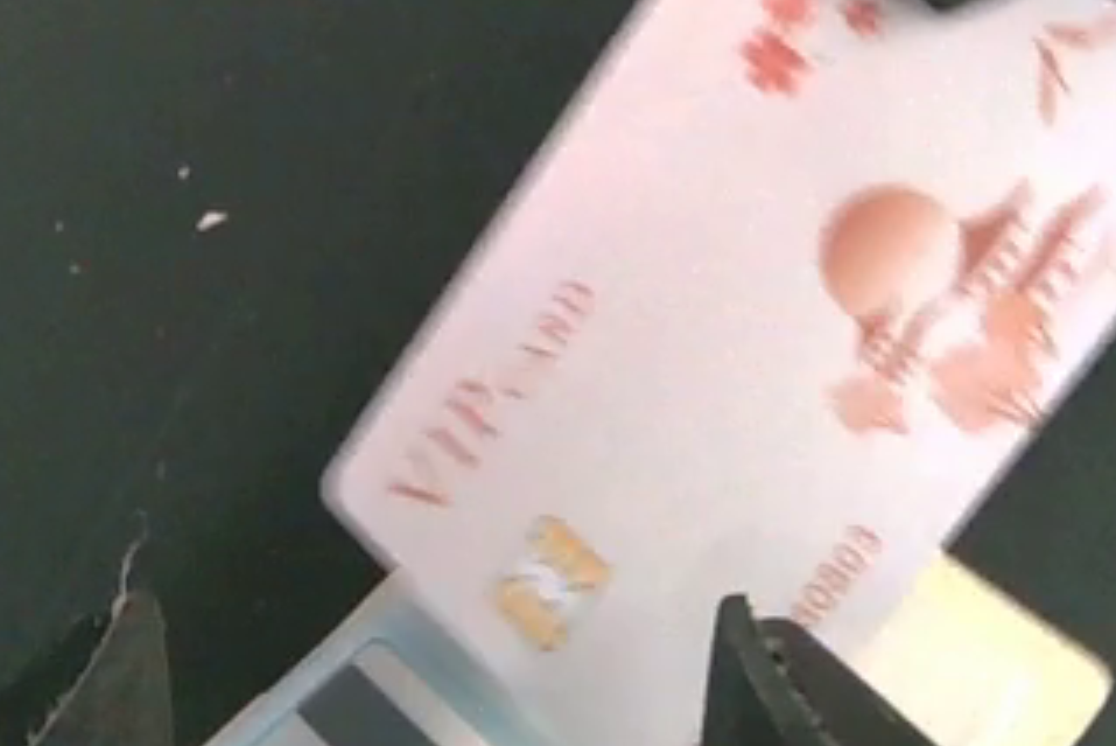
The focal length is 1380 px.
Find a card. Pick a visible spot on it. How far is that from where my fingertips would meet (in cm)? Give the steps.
Where the fingertips would meet: pixel (438, 689), depth ≈ 9.6 cm
Card: pixel (827, 229), depth ≈ 12.9 cm
Forward = object depth − fingertip depth = 12.9 − 9.6 = 3.3 cm
Right of the fingertips ≈ 3.7 cm
Down from the fingertips ≈ -3.2 cm
Total distance = √(forward² + right² + down²) = √(3.3² + 3.7² + (-3.2)²) = 5.9 cm
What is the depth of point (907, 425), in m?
0.123
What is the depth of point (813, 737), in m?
0.074
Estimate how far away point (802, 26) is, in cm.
13.3
